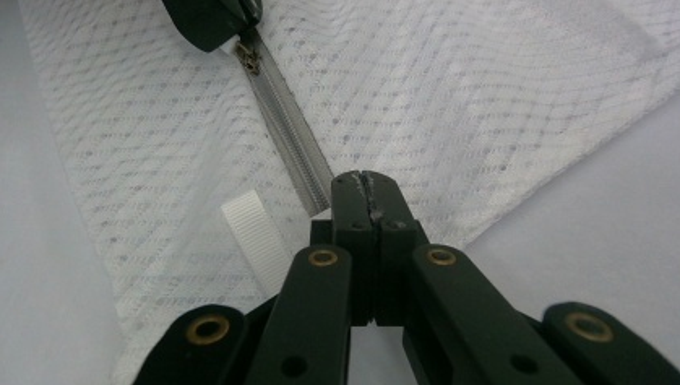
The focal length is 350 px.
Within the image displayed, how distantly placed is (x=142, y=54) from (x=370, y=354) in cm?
15.1

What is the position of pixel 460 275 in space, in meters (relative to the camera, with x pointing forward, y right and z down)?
(0.064, 0.022, 0.015)

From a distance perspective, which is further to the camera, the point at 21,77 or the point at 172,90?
the point at 21,77

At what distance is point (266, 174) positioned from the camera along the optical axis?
0.125m

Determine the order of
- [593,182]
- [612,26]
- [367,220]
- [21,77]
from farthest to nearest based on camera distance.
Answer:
[21,77] → [612,26] → [593,182] → [367,220]

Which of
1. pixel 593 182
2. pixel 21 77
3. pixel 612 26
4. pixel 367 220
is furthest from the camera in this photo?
pixel 21 77

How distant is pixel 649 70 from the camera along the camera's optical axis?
122 millimetres

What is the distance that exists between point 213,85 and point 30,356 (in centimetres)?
11.3

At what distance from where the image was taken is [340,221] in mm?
77

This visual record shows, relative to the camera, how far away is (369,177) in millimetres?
94

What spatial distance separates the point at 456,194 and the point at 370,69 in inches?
2.46

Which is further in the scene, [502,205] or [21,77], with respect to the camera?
[21,77]

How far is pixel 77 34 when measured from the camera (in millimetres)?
165

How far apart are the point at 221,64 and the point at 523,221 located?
0.128 meters

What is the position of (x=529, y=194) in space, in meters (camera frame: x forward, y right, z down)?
(0.111, 0.060, 0.001)

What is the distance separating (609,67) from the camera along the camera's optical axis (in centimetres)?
12.5

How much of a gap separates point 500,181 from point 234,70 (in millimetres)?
110

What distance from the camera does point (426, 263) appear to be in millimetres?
67

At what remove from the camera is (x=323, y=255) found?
0.071 meters

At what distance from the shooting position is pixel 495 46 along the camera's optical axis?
13.6cm

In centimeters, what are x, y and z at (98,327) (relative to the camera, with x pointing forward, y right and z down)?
(11.5, -8.0, 4.4)

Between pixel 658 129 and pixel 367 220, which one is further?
pixel 658 129

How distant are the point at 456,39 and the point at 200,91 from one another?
0.106 meters
